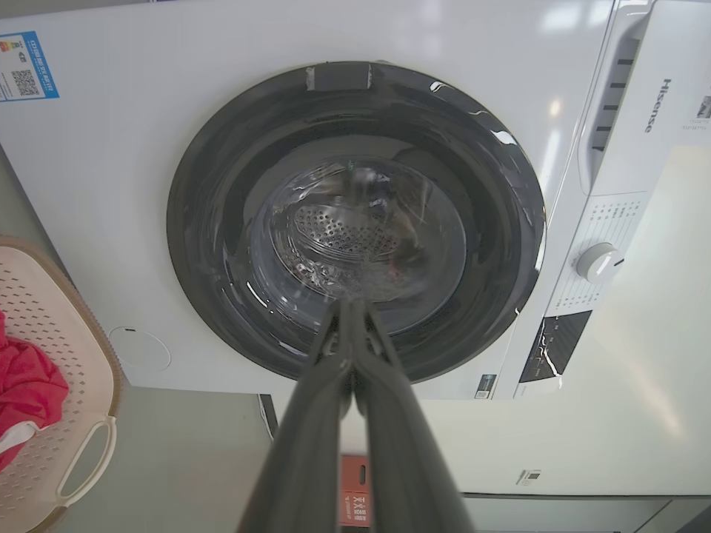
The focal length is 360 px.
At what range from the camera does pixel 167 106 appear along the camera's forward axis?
1.346 feet

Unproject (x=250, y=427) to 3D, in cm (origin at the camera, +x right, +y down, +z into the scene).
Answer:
(-39.4, 60.4, 137.2)

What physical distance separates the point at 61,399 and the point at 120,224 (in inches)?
9.66

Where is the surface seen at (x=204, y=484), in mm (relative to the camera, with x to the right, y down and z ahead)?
(-438, 634, 1055)

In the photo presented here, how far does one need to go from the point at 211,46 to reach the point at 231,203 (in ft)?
0.587

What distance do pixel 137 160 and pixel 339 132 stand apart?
261mm

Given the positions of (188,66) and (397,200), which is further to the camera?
(397,200)

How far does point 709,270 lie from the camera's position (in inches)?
33.21

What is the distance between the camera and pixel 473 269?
0.512m

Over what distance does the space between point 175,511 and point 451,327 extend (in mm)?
877

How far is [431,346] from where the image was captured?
1.860 ft

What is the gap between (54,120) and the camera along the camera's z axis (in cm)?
43.1

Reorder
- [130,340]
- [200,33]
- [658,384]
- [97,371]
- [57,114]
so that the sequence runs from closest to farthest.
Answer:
[200,33], [57,114], [97,371], [130,340], [658,384]

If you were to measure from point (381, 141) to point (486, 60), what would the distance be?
13.7 cm

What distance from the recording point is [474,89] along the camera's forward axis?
1.242 feet

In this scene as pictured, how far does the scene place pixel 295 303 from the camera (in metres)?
0.582

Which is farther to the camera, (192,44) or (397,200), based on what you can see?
(397,200)

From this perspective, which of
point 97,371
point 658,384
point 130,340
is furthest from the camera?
point 658,384

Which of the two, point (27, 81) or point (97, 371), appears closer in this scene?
point (27, 81)

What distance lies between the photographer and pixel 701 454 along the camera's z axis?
4.350 feet

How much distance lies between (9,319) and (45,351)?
0.063 meters

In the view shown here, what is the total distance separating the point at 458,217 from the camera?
48.1cm

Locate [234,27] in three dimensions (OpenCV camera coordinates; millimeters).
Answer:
(-125, -248, 362)
